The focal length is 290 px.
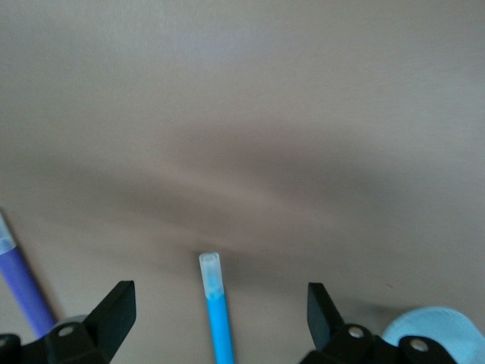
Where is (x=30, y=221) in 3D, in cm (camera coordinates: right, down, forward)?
(-16.5, 3.0, 22.5)

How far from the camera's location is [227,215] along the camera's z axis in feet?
0.723

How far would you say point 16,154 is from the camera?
20.7cm

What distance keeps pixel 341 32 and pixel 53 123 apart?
199 mm

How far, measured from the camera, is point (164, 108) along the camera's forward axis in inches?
7.70

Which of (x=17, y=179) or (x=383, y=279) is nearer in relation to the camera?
(x=17, y=179)

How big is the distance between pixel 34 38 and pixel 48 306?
0.211m

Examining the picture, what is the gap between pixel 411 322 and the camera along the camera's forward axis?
0.245 meters

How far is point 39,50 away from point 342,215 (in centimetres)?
23.4

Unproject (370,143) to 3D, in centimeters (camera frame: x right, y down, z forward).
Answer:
(8.7, -2.7, 20.1)

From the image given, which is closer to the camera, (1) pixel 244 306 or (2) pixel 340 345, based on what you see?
(2) pixel 340 345

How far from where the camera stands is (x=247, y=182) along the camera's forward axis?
0.212m

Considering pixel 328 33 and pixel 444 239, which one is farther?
pixel 444 239

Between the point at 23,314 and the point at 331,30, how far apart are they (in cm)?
33.2

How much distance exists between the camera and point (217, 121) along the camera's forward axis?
198 millimetres

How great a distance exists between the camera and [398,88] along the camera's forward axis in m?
0.189

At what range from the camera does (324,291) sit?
0.135 metres
